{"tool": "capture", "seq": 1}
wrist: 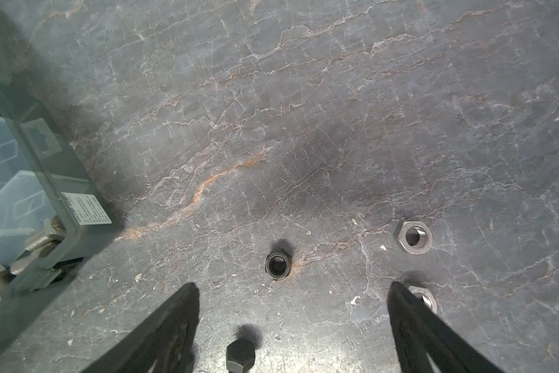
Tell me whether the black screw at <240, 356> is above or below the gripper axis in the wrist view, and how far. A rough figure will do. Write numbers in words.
down ten centimetres
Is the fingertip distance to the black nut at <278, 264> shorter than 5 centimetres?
no
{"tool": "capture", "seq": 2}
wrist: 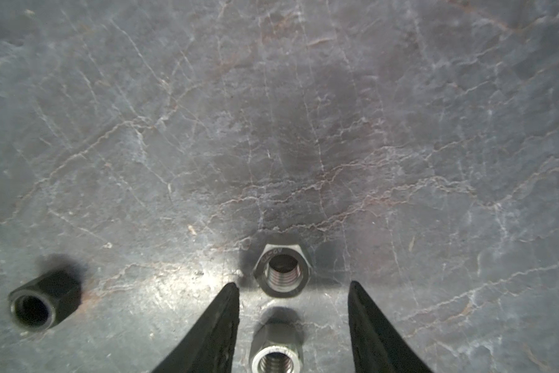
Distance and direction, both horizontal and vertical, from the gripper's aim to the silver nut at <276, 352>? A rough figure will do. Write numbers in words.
left one centimetre; down four centimetres
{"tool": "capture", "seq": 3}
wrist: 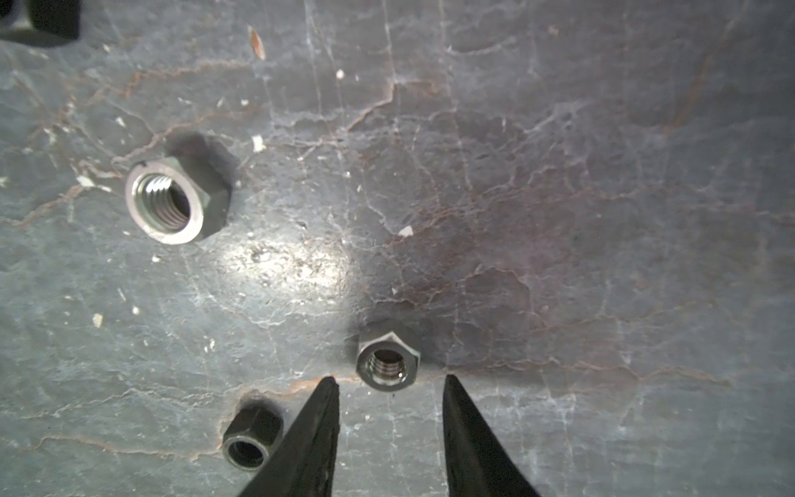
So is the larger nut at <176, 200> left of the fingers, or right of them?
left
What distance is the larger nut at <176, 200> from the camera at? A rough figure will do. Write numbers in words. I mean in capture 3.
nine centimetres
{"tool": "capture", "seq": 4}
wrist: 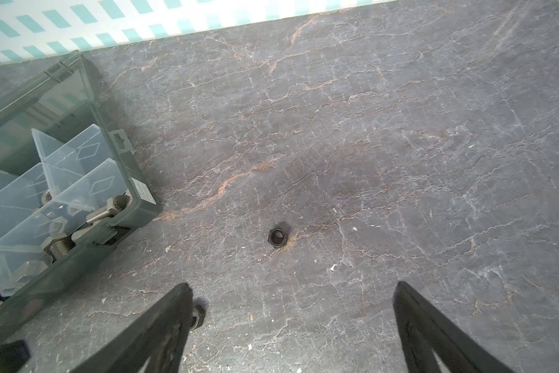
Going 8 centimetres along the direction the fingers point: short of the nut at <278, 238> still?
yes
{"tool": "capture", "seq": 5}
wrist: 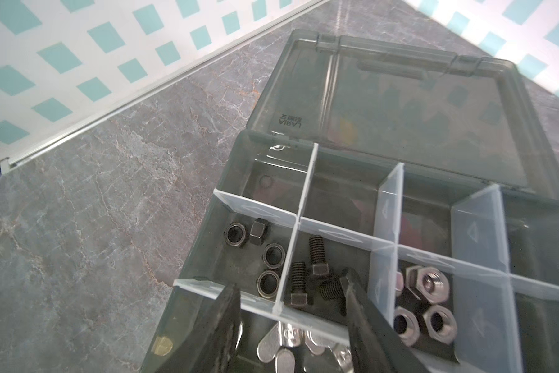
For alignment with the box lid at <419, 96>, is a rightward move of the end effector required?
yes
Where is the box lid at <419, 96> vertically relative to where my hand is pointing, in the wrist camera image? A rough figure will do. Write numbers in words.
up five centimetres
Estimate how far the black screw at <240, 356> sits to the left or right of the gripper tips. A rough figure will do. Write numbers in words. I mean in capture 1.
left four centimetres
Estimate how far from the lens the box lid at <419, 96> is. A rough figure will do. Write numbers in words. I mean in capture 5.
twenty-seven centimetres
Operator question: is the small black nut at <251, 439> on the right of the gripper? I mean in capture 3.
no
